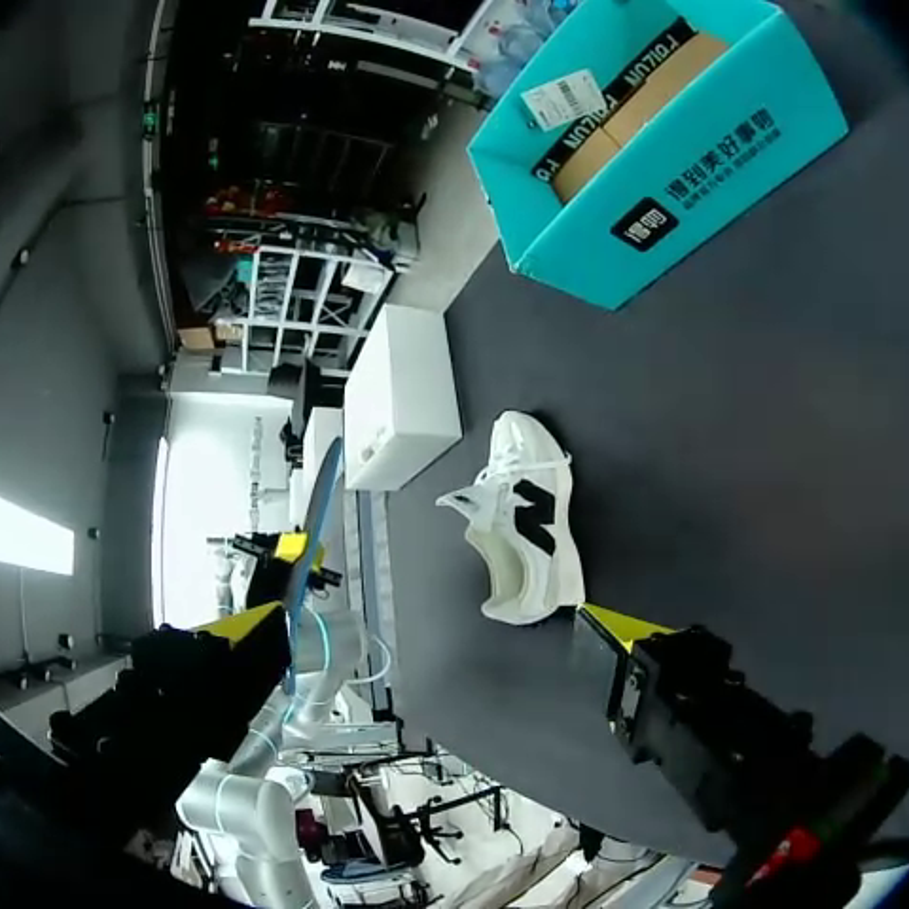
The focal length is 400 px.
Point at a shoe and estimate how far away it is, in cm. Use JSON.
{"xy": [514, 506], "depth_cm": 47.3}
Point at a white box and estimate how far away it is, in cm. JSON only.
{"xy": [400, 398], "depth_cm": 72.3}
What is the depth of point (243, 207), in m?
2.565
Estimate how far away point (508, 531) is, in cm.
45.0
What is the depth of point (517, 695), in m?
0.552
